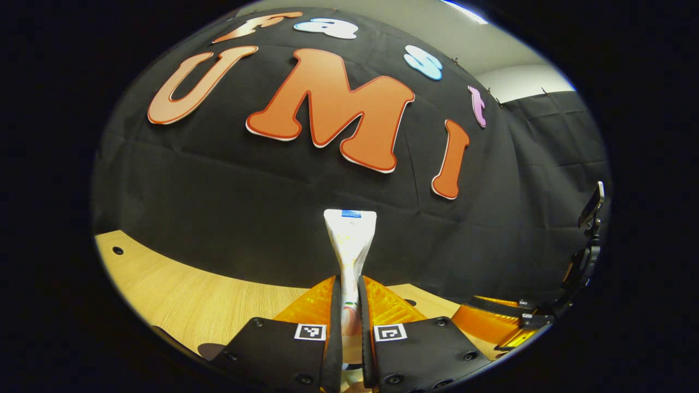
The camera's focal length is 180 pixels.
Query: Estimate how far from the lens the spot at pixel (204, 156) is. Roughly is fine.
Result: 27 cm.
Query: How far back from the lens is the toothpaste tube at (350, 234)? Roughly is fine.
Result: 14 cm.
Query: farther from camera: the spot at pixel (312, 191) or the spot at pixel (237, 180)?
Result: The spot at pixel (312, 191).
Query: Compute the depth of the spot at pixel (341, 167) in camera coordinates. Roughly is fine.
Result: 40 cm.
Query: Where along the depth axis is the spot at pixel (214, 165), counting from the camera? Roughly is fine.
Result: 29 cm.
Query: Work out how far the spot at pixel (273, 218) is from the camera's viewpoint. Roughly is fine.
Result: 37 cm.
